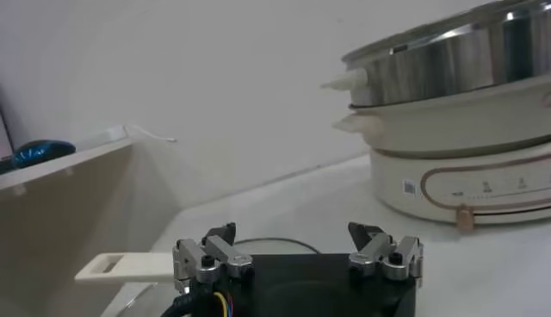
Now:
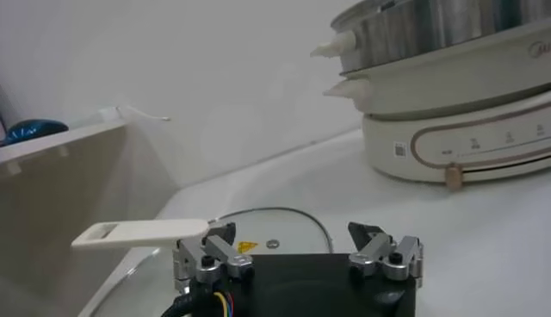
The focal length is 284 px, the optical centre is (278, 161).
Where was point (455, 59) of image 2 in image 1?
[468, 105]
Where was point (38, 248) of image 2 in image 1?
[35, 265]
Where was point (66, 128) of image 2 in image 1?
[73, 150]
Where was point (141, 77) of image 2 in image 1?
[149, 98]
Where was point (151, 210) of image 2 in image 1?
[152, 233]
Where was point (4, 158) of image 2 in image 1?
[12, 182]
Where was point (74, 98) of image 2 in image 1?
[82, 117]
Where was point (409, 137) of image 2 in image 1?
[419, 176]
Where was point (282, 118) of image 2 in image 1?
[288, 142]
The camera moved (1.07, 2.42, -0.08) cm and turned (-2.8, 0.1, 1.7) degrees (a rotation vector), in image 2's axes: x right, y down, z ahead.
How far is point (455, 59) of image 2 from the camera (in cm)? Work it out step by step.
Same point in image 1: (468, 105)
Lens distortion: small
Corrected for the turn = (468, 105) rotated by (2.8, -0.1, -1.7) degrees = (467, 85)
Parallax in y = 85 - 59 = 26 px
Pixels from centre = 85 - 161 = -76 px
Depth = (focal length * move down - pixels from centre * move ahead) / parallax = (284 * 2.42 - (-76) * (-0.08)) / 26 = (687.28 - 6.08) / 26 = 681.2 / 26 = 26.2 cm
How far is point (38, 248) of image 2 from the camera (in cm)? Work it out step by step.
Same point in image 1: (35, 265)
Lens distortion: small
Corrected for the turn = (35, 265) rotated by (2.8, -0.1, -1.7) degrees = (41, 257)
Parallax in y = 257 - 248 = 9 px, too small to triangulate
Estimated depth: about 75.8 cm
